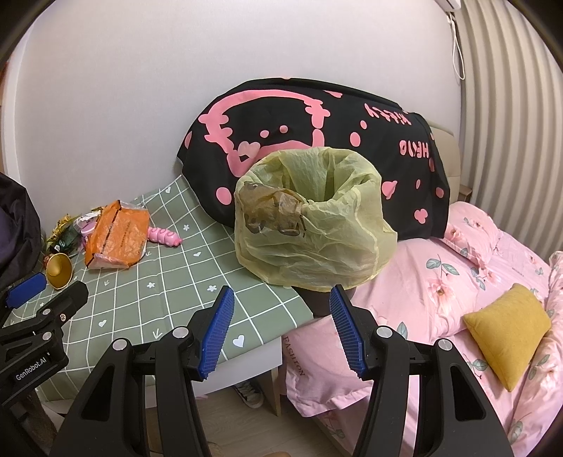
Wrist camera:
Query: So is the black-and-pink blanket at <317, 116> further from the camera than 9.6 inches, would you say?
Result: Yes
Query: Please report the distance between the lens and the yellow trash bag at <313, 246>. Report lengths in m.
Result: Close to 0.243 meters.
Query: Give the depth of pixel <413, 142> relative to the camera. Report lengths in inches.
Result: 25.1 inches, roughly.
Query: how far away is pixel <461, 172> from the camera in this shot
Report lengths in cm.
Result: It's roughly 124.0 centimeters from the lens.
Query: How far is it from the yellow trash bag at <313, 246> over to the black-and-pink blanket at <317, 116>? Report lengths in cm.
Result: About 35.4 centimeters, straight-line.
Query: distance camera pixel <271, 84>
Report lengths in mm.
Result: It's about 439 millimeters away.
